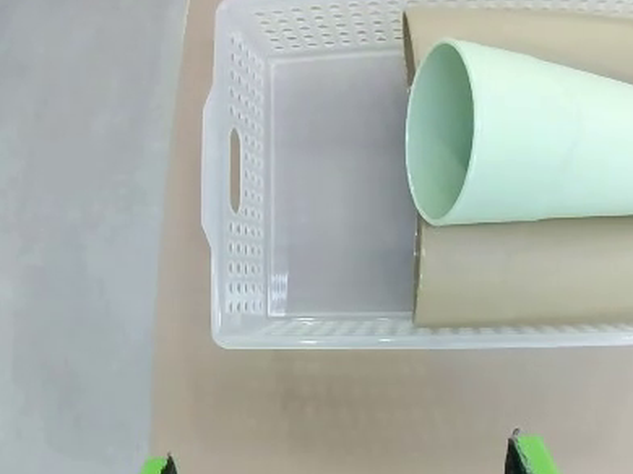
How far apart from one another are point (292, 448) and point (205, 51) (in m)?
0.296

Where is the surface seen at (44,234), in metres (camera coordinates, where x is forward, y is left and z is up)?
(1.392, 0.691, 0.015)

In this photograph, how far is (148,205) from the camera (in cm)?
133.7

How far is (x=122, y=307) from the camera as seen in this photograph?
1.330m

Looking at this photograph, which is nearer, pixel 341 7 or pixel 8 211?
pixel 341 7

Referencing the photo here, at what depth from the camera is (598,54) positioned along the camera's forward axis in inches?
11.54

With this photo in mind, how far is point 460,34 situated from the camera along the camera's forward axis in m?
0.299

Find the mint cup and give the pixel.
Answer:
(567,151)

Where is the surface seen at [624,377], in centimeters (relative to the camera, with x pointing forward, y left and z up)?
(34.8, -20.5, -9.1)

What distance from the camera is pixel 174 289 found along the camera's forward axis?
1.358ft

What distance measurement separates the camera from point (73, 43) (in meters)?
1.423

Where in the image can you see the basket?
(232, 177)

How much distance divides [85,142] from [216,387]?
1.162 metres

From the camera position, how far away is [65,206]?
1.385m

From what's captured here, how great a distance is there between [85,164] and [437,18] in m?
1.255

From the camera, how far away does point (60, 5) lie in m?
1.446

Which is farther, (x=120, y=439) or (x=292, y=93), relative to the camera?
(x=120, y=439)

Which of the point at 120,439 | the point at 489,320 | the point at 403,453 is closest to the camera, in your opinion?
the point at 489,320

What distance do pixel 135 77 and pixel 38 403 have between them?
0.863 m
